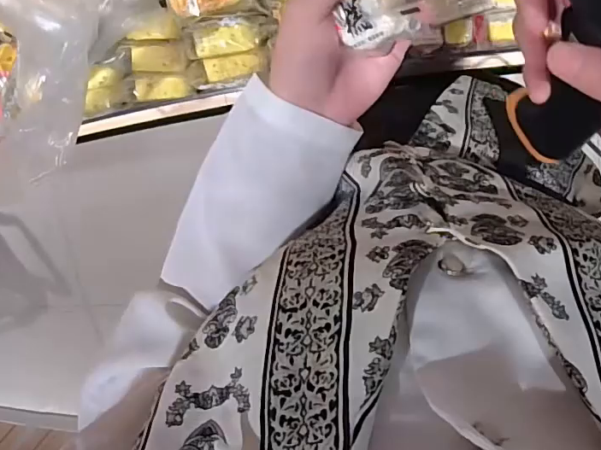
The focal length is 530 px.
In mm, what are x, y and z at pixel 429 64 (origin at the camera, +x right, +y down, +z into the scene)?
(118, -149, 461)

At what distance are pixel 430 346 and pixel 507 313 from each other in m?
0.036

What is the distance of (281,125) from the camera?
0.960 ft

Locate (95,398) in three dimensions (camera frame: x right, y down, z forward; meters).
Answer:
(-0.144, 0.118, 0.329)

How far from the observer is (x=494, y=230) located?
0.222 metres

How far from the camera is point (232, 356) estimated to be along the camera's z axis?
0.726 ft

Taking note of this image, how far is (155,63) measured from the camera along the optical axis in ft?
1.410

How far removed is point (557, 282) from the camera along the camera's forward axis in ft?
0.641

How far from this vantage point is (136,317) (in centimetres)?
34.1

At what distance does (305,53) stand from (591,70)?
0.147 meters

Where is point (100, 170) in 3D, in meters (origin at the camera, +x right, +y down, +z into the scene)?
(-0.540, -0.139, 1.334)

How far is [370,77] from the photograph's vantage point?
29.0 cm

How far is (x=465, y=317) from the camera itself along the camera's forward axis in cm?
20.3

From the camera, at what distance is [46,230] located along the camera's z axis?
1519 mm
